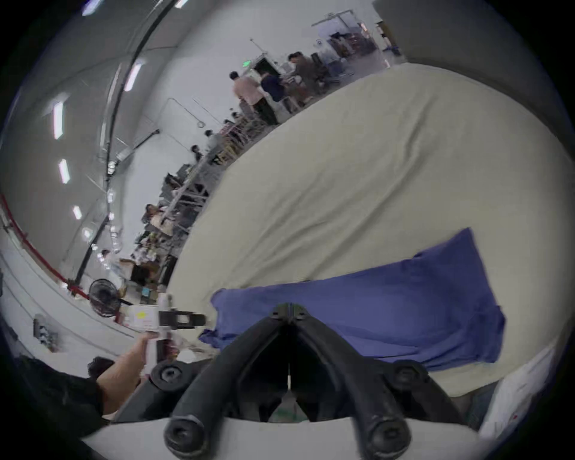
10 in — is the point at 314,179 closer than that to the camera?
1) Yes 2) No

2

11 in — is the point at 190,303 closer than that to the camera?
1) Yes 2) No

2

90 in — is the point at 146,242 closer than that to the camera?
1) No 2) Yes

1

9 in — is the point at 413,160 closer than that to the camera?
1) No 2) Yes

1

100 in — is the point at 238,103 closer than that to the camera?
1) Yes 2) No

2

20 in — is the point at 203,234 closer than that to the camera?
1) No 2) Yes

1

